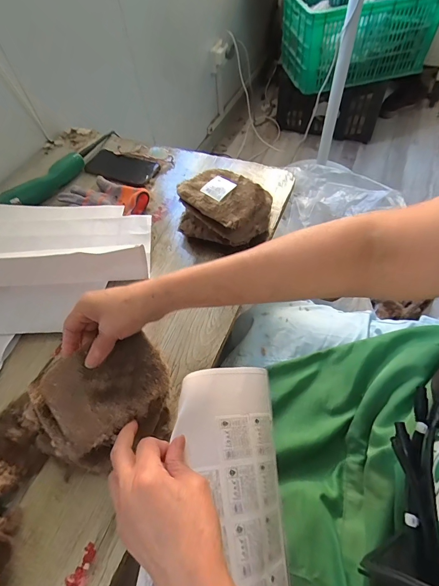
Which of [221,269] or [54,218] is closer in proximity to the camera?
[221,269]

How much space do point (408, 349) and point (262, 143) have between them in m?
1.492

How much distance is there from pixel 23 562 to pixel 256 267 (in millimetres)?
386

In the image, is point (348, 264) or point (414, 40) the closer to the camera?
point (348, 264)

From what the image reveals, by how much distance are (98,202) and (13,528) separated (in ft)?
1.679

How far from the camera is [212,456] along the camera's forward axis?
1.056 feet

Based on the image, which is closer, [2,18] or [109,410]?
[109,410]

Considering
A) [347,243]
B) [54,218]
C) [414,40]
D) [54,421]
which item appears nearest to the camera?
[347,243]

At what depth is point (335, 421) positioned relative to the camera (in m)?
0.420

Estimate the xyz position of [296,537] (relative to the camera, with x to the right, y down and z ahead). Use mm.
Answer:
(81, 255, 346)

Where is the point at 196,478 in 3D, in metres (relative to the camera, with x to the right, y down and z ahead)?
(-0.019, 0.155, 0.274)

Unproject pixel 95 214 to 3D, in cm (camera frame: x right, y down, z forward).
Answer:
(-22.9, -14.5, 59.2)

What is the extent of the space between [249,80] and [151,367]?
155.9cm

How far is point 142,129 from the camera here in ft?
4.595

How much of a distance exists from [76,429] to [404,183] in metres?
1.646

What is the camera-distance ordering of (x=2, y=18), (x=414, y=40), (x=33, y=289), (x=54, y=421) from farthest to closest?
(x=414, y=40), (x=2, y=18), (x=33, y=289), (x=54, y=421)

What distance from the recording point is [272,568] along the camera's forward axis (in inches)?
12.27

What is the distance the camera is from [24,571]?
0.332m

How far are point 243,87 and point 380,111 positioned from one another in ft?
2.318

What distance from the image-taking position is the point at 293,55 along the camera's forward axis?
134.7 centimetres

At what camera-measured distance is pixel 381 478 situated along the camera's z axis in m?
0.341

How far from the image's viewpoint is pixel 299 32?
1.311 m

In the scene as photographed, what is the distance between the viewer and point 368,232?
0.295 m
